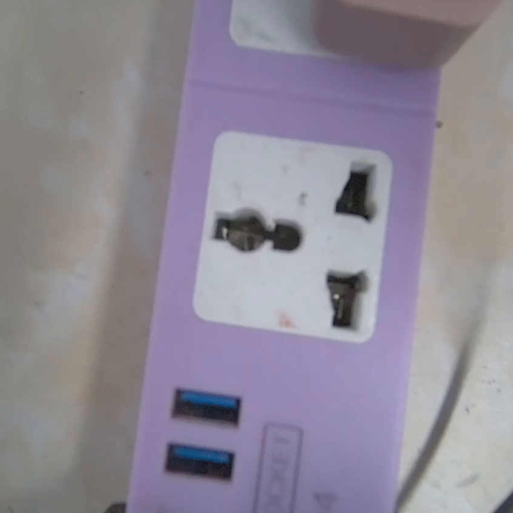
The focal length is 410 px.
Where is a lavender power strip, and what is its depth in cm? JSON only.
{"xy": [278, 364], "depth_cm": 6.9}
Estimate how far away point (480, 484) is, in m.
0.10
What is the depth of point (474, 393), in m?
0.10
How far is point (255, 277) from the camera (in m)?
0.07
